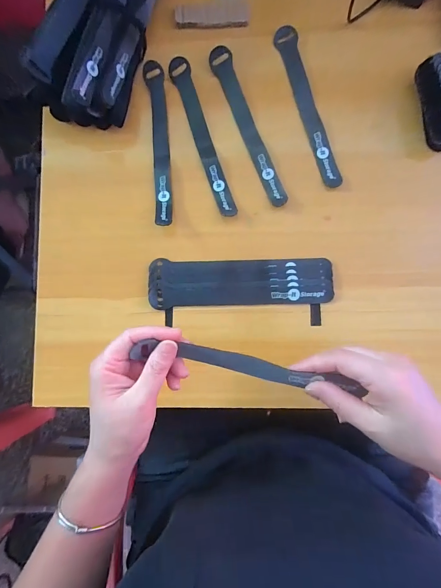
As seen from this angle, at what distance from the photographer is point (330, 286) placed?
336 mm

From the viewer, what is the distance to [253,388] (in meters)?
0.341

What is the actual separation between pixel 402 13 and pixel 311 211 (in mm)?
290

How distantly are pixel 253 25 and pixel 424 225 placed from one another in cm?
32.4

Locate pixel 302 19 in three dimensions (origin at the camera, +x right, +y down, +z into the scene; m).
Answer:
(0.102, -0.341, 0.384)

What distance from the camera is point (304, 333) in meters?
0.332

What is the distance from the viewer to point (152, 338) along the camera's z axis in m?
0.251

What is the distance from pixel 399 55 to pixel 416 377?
0.390 meters

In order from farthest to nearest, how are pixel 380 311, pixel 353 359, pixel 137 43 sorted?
1. pixel 137 43
2. pixel 380 311
3. pixel 353 359

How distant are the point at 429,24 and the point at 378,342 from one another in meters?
0.396

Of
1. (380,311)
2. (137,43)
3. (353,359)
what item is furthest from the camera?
(137,43)

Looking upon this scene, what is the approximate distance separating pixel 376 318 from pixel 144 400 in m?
0.255

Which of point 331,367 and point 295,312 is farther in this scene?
point 295,312

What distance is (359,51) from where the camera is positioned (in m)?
0.383

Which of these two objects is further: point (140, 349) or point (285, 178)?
point (285, 178)

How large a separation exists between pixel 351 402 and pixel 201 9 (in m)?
0.492

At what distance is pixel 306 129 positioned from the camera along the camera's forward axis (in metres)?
0.366

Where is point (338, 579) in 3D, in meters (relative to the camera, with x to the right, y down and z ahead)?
(0.069, 0.166, 0.179)

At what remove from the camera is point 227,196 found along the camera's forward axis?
35.8 cm

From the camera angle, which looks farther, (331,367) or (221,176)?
(221,176)

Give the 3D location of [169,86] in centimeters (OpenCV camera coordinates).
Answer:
(-6.3, -25.5, 38.0)

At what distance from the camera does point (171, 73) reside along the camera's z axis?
37.9cm

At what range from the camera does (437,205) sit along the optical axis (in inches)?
13.47
